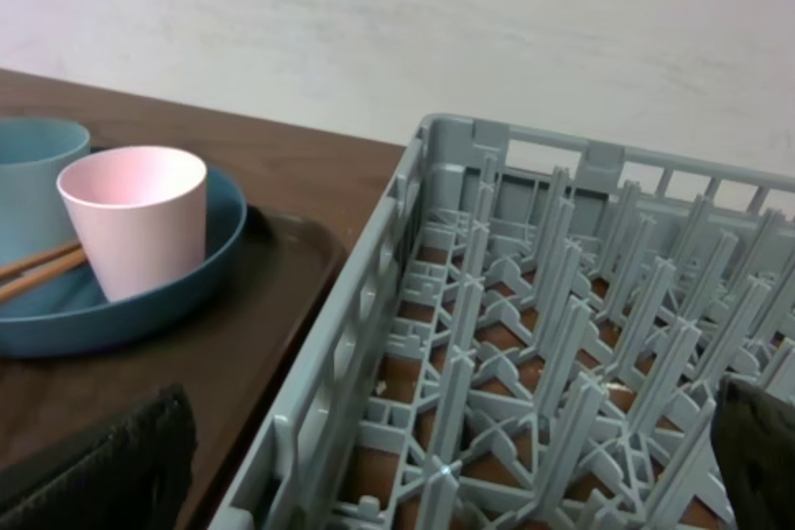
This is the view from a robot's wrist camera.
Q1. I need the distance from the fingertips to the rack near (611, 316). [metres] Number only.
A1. 0.318

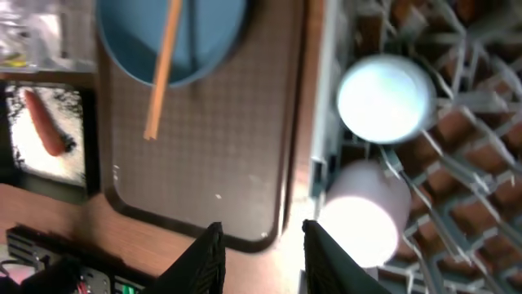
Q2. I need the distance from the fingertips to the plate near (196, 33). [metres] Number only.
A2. 0.301

